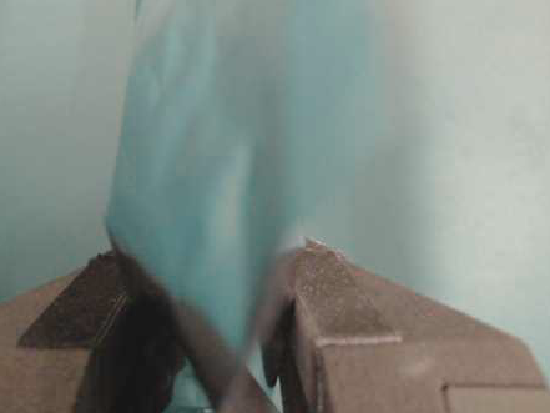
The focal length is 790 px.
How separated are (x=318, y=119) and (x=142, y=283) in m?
0.086

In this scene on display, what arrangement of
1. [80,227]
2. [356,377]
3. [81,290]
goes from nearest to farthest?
[356,377], [81,290], [80,227]

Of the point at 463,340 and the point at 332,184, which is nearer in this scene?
the point at 463,340

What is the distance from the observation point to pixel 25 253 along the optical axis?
0.547 ft

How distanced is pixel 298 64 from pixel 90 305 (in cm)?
10.8

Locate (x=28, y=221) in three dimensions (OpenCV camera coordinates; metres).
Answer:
(-0.054, 0.003, 0.171)

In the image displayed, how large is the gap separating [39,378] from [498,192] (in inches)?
5.02

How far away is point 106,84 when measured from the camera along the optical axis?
191mm

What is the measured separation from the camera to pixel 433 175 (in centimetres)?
18.6

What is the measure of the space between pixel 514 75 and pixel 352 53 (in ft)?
0.135

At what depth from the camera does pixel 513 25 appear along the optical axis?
0.694ft

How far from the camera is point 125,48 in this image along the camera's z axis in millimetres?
197

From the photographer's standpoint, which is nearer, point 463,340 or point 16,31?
point 463,340

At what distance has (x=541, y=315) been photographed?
0.556 ft

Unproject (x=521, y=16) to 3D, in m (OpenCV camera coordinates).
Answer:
(0.065, -0.050, 0.213)

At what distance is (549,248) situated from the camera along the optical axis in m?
0.178

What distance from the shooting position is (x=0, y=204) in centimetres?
17.3

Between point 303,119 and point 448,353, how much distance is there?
0.362ft

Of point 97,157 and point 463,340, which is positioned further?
point 97,157

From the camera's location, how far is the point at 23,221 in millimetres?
171

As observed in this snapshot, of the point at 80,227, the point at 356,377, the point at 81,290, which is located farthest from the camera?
the point at 80,227

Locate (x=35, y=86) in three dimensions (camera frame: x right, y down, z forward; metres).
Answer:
(-0.058, -0.029, 0.189)

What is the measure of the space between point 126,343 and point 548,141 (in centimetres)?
12.5
